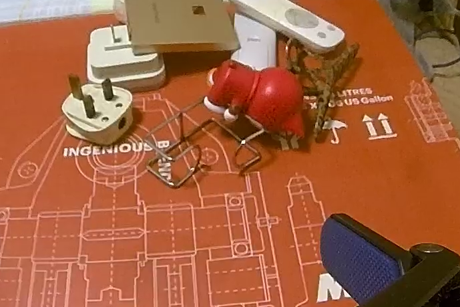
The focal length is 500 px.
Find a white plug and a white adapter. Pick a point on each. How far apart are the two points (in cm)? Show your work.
White plug: pixel (97, 114), depth ≈ 37.3 cm
White adapter: pixel (124, 63), depth ≈ 40.0 cm
Difference in the image plane ≈ 4.3 cm
Depth difference = 40.0 − 37.3 = 2.7 cm
Total distance = √(difference in the image plane² + depth difference²) = √(4.3² + 2.7²) = 5.1 cm
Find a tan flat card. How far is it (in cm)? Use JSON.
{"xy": [181, 20], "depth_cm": 42.5}
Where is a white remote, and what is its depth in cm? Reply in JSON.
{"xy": [288, 20], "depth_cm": 43.5}
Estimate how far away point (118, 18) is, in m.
0.486
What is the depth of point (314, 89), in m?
0.389
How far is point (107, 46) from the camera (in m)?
0.413
